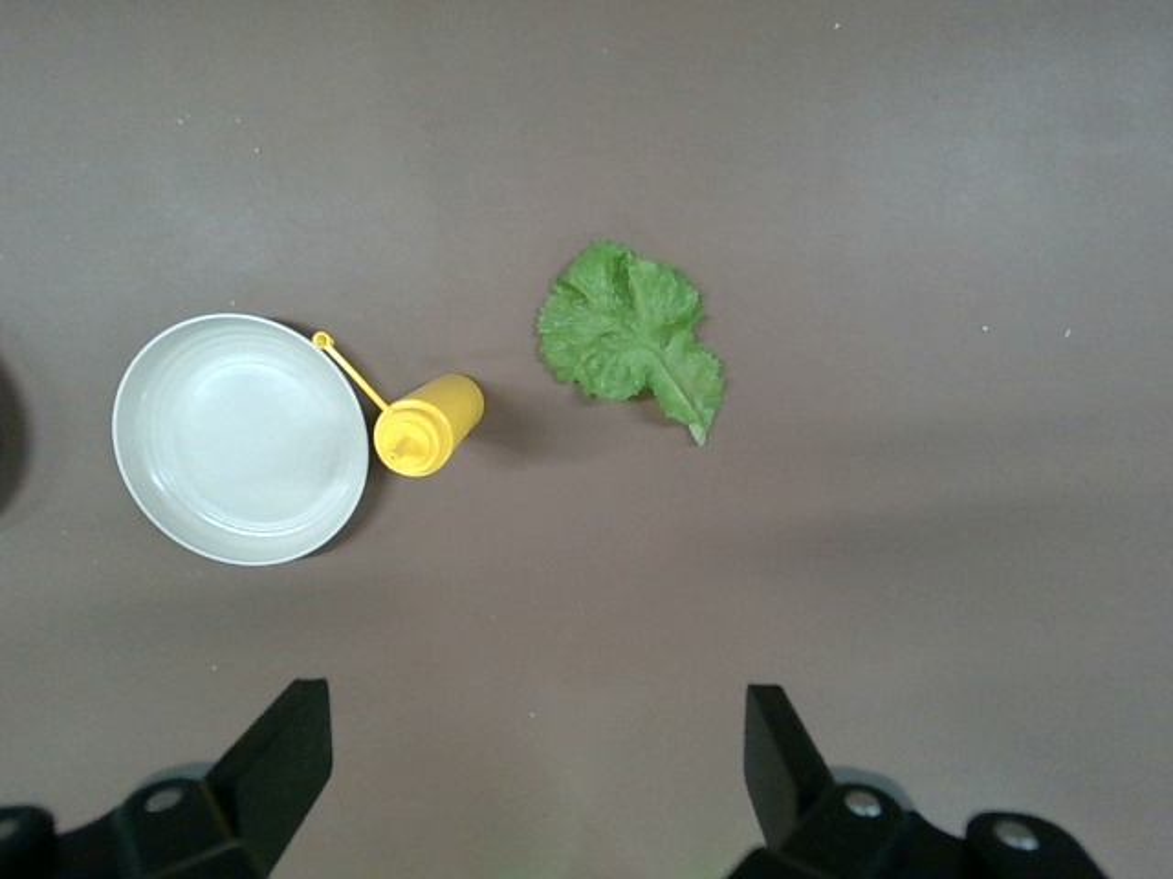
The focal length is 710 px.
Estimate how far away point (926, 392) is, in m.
0.550
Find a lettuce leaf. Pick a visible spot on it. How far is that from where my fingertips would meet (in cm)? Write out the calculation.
Where the fingertips would meet: at (544, 700), depth ~ 16.4 cm
Lettuce leaf: at (620, 312), depth ~ 53.3 cm
Ahead = object depth - fingertip depth = 53.3 - 16.4 = 36.9 cm
Right of the fingertips ~ 3.3 cm
Down from the fingertips ~ -15.7 cm
Total distance = sqrt(ahead**2 + right**2 + down**2) = sqrt(36.9**2 + 3.3**2 + (-15.7)**2) = 40.2 cm
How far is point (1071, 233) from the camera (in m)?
0.525
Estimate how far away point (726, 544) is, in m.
0.576
